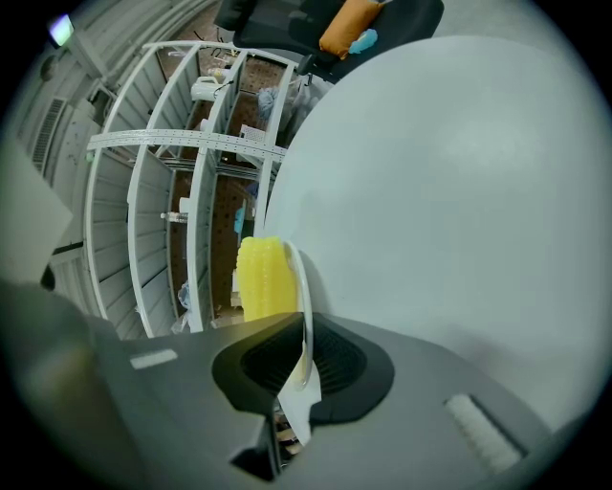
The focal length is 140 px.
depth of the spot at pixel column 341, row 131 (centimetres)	10
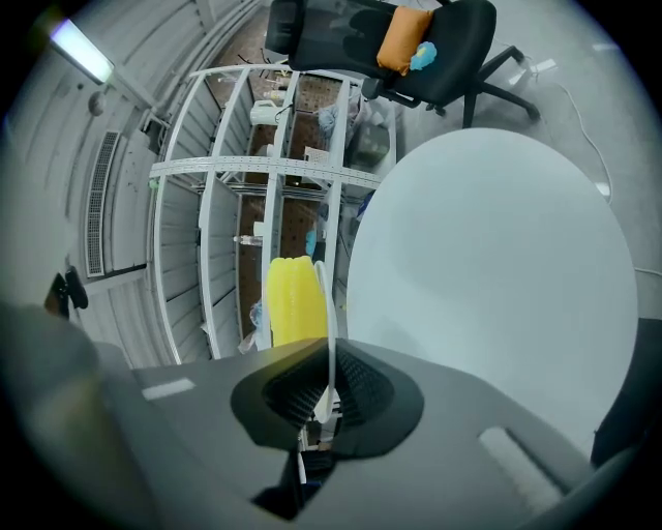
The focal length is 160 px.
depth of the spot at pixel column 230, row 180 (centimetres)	119
